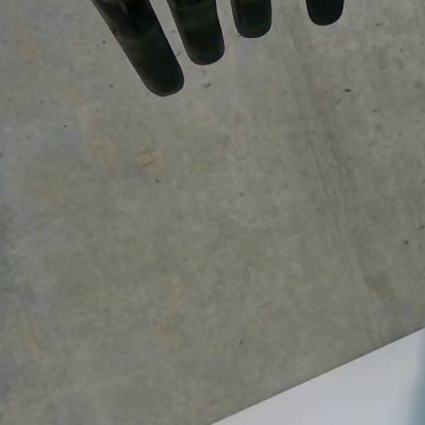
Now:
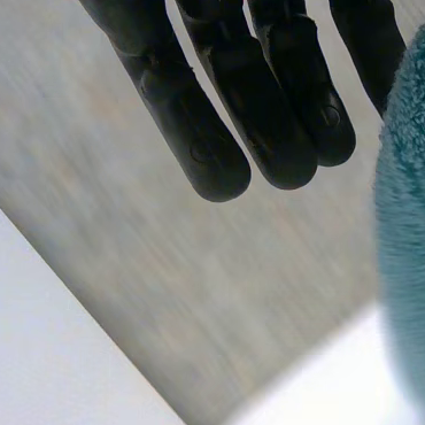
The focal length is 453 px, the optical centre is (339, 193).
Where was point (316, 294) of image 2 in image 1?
[167, 402]
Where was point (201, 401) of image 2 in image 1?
out of view
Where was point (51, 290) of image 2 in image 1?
out of view
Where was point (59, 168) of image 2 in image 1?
out of view
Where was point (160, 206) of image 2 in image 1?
[54, 289]
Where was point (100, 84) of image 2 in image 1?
[40, 169]
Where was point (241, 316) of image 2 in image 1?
[92, 405]
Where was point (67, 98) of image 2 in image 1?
[3, 171]
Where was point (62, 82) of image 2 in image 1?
[5, 156]
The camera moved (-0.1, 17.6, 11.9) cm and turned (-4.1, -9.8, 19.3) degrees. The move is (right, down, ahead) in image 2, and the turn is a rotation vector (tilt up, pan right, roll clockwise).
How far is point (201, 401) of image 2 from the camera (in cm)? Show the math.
Same point in image 1: out of view, so can't triangulate
Depth ≈ 57.9 cm
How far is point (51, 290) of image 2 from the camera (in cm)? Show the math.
Same point in image 1: out of view, so can't triangulate
Depth ≈ 51.2 cm
